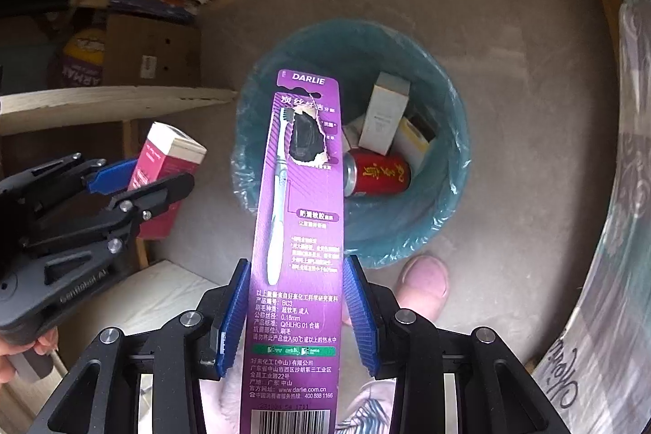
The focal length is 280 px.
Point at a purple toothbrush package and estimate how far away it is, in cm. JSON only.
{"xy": [298, 197], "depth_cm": 13.1}
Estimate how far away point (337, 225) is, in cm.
12.9
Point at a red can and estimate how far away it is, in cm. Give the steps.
Pixel: (377, 174)
Edge pixels: (375, 152), (378, 195)
Size in the image = √((378 − 375)² + (195 − 152)²) = 43 px
True size ≈ 6.2 cm
Distance from the camera = focal length × true size ÷ size in the image = 280 × 6.2 ÷ 43 = 40.4 cm
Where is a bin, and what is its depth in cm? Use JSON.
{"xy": [451, 183], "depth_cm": 20.6}
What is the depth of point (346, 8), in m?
0.456
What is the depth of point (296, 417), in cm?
9.0
